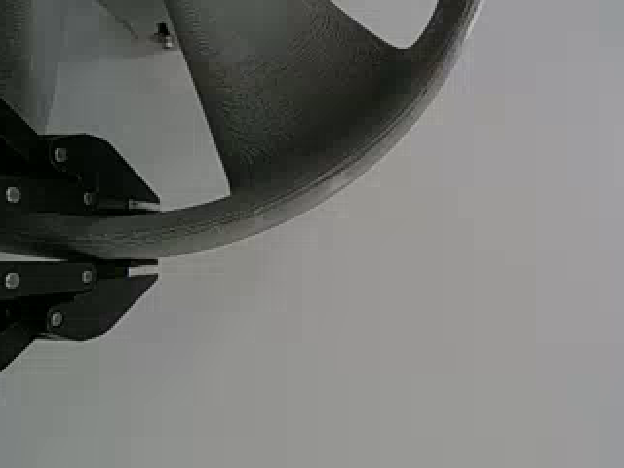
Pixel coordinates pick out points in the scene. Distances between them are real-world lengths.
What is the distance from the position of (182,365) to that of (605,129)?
33.2cm

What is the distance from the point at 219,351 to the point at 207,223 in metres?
0.144

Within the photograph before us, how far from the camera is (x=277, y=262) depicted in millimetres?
257

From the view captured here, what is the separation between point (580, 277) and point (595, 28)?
187 millimetres

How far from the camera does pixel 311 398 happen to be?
0.832ft

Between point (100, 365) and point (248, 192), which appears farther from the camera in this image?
point (100, 365)

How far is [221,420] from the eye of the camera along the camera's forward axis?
0.245m

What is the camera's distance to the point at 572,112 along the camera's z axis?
0.295 meters

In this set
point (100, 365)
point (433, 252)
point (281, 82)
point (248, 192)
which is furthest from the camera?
point (433, 252)

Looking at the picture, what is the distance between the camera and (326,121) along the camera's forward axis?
0.510ft

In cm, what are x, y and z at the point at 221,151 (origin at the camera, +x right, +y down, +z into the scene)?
(-3.2, -3.0, 15.2)

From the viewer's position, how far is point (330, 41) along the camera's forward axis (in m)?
0.161

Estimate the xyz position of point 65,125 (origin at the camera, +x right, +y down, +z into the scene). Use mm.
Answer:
(-141, -62, 245)

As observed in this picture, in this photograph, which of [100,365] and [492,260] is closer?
[100,365]

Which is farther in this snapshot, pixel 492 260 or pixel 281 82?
pixel 492 260

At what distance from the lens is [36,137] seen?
11.4 centimetres

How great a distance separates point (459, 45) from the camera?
14.1 centimetres

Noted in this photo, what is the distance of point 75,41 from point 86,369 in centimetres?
18.9

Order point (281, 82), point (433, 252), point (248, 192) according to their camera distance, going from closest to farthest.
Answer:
point (248, 192) → point (281, 82) → point (433, 252)

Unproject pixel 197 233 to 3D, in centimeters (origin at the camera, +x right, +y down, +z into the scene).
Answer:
(-3.4, 0.0, 12.7)

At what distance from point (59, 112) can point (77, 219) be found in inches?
6.38

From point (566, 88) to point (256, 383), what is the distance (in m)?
0.294

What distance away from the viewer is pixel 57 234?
0.380 ft
